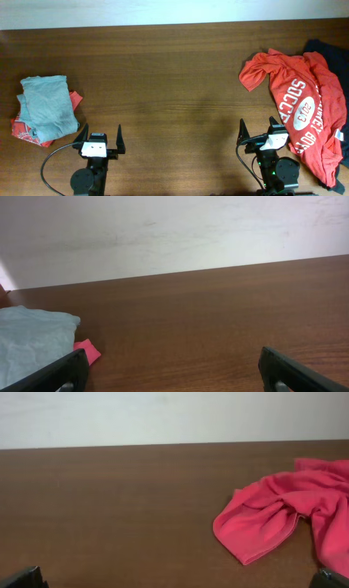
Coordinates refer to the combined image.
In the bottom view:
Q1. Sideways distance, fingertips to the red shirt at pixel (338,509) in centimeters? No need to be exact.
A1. right by 20 cm

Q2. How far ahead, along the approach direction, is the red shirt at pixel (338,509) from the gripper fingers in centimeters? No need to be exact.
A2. about 23 cm

